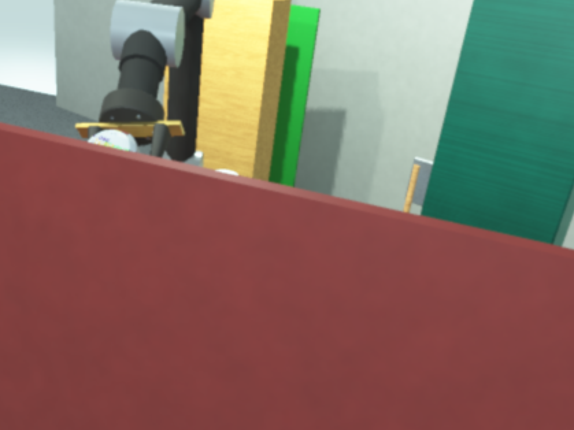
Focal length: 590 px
Q1. How far is pixel (491, 358) from me, looking through this camera?
1: 2.2 inches
2: 19.8 inches
3: 4.6 inches
4: 9.6 inches
A1. 2

Q2. Does pixel (191, 58) or pixel (214, 306) sit farther from the camera?
1: pixel (191, 58)
2: pixel (214, 306)
A2. 1

Q3. Judging by depth only, is pixel (110, 349) nearer to the viewer than pixel (213, 74)?
1: Yes
2: No
A3. 1

Q4. Let me know the depth of pixel (451, 107).
1: 19.6 inches
2: 61.8 inches
3: 11.0 inches
4: 34.8 inches
A4. 4

Q5. Is pixel (93, 307) in excess of 40 inches from the lens?
1: No
2: Yes
A5. 1

